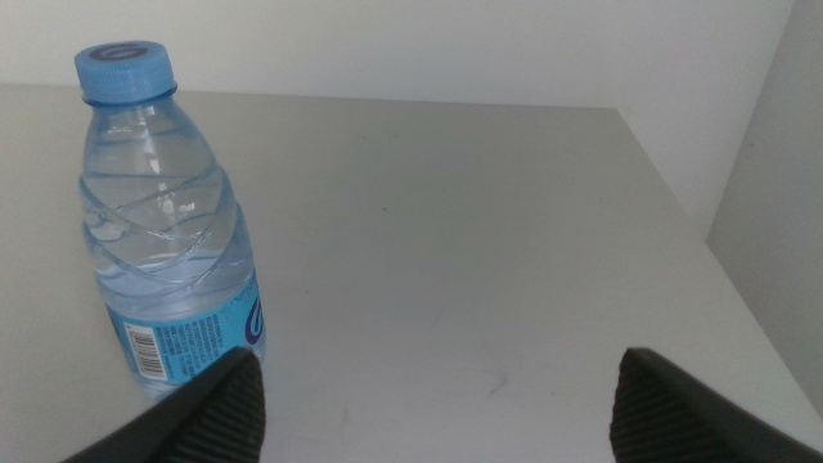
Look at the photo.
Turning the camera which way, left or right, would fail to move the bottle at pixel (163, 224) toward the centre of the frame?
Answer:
right
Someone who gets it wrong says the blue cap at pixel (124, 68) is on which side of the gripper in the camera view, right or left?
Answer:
right
